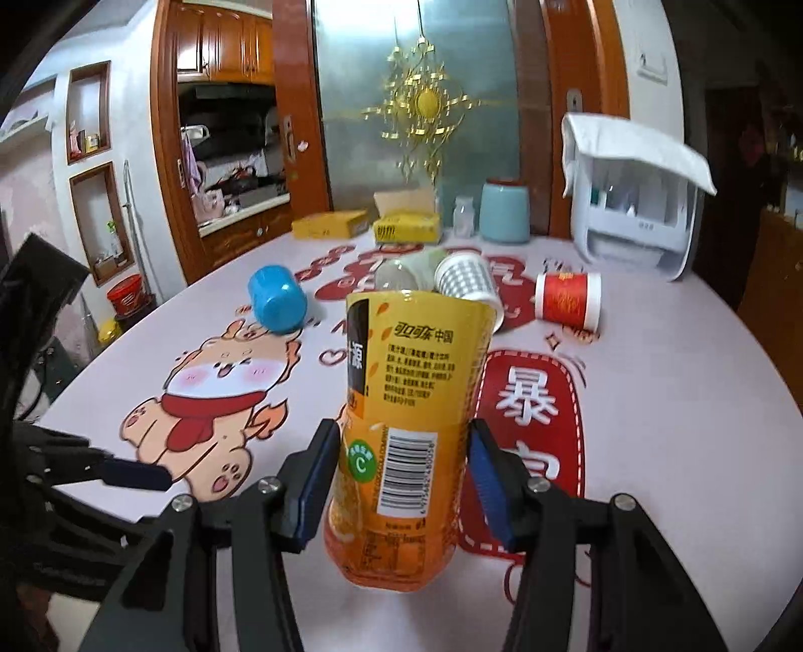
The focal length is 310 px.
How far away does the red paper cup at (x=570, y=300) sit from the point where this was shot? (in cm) About 29.8 centimetres
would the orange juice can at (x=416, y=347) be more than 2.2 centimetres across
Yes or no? Yes
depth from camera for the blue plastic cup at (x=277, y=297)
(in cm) About 33.0 centimetres
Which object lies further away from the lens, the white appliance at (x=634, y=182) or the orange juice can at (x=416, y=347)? The white appliance
